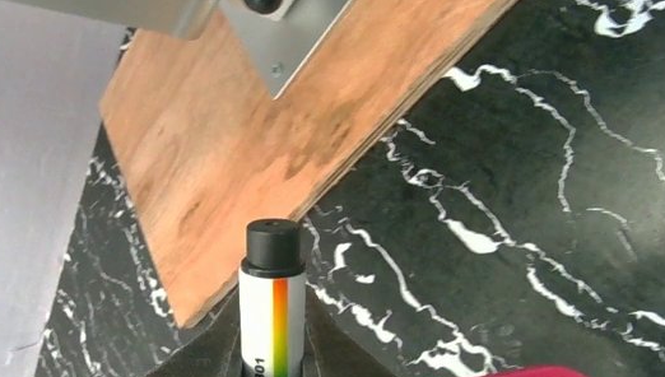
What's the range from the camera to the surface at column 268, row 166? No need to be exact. 32 centimetres
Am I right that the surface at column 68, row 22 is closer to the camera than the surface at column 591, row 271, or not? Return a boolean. false
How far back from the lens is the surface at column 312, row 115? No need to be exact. 30 centimetres
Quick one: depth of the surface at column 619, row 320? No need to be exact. 21 centimetres
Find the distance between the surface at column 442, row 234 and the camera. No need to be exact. 26 centimetres
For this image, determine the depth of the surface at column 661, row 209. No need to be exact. 20 centimetres
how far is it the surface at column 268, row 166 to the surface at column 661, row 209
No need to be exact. 20 centimetres
